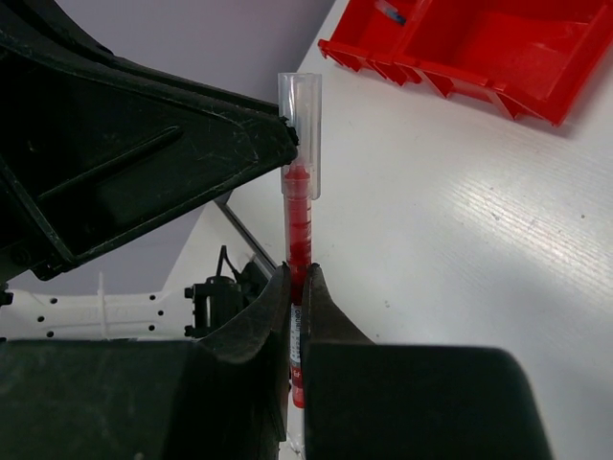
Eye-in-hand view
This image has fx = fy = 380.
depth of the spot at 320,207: 56.7 cm
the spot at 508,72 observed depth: 41.4 cm
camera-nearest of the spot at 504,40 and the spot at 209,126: The spot at 209,126
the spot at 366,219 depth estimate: 50.6 cm
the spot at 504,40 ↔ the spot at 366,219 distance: 26.3 cm
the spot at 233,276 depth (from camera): 66.3 cm
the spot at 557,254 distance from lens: 35.2 cm
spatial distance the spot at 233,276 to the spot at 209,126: 57.0 cm
